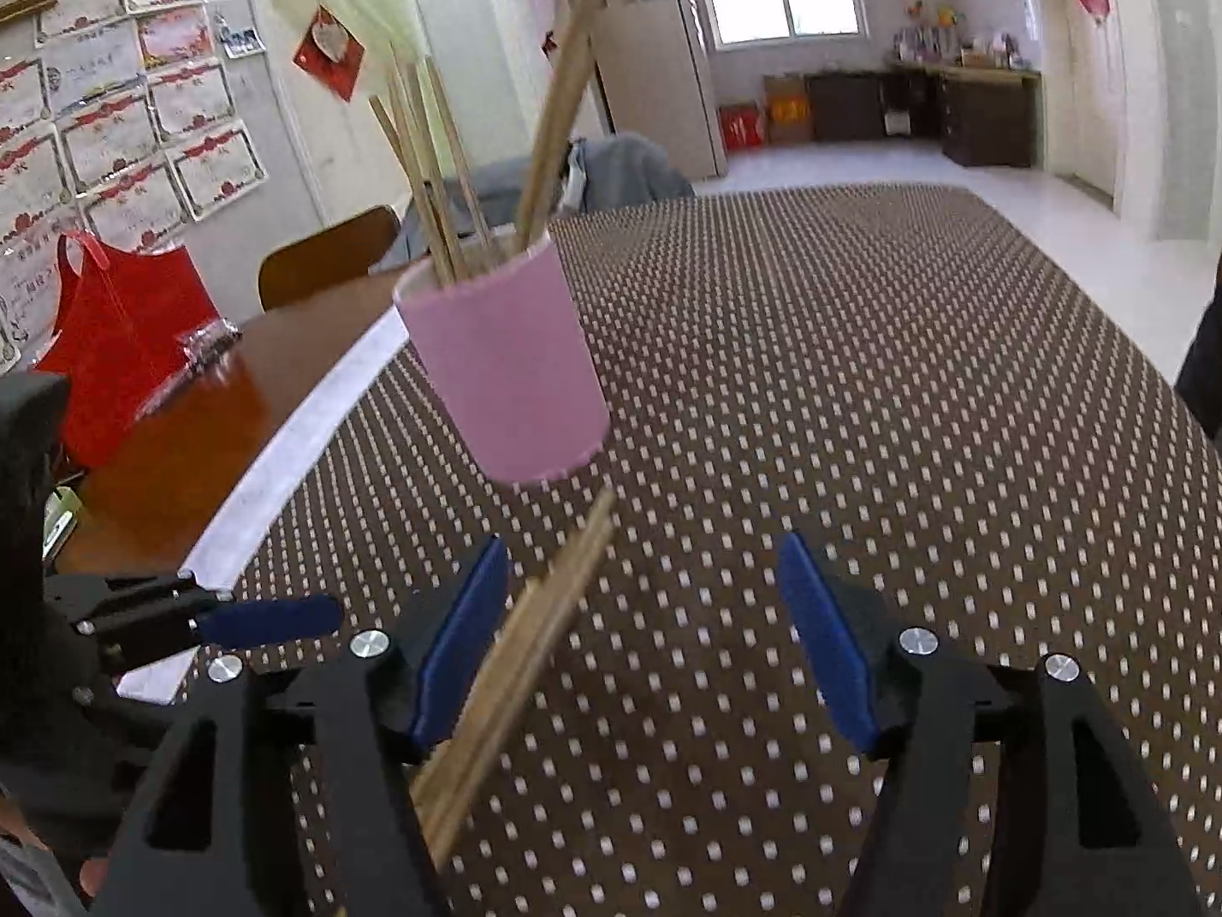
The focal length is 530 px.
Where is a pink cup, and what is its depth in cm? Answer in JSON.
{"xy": [501, 345], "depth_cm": 22.6}
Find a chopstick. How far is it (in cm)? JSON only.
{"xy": [572, 62], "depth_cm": 18.5}
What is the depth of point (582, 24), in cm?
17.7
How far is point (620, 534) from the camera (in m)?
0.231
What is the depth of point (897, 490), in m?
0.216
